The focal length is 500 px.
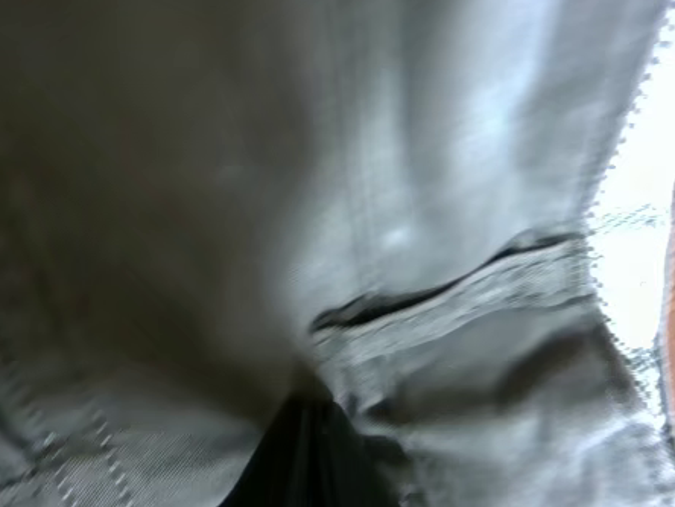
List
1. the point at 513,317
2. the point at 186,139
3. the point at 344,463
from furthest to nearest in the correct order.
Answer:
the point at 513,317, the point at 186,139, the point at 344,463

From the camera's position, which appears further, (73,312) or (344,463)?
(73,312)

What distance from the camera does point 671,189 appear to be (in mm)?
153

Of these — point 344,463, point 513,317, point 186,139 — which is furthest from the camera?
point 513,317

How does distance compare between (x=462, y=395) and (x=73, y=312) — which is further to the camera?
(x=462, y=395)

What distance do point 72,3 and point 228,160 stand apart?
0.119 feet

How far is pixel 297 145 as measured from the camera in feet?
0.327

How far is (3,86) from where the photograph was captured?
7.6 centimetres

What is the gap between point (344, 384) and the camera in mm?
138

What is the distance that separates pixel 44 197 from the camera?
87 millimetres

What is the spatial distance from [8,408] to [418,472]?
120mm

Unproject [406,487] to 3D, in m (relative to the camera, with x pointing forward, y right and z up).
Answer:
(0.163, 0.022, -0.076)

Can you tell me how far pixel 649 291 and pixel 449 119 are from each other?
121 millimetres

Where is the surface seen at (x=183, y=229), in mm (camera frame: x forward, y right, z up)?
(100, -32, 5)

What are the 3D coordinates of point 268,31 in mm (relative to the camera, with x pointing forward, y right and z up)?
(86, -12, 39)

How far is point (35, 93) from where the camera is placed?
0.078 meters

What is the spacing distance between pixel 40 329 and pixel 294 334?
0.057 m

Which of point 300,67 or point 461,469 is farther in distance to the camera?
point 461,469

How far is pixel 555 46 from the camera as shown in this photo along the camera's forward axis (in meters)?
0.109

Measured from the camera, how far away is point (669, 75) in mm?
125

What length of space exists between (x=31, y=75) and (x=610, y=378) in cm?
19.0

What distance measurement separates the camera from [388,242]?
0.393 ft
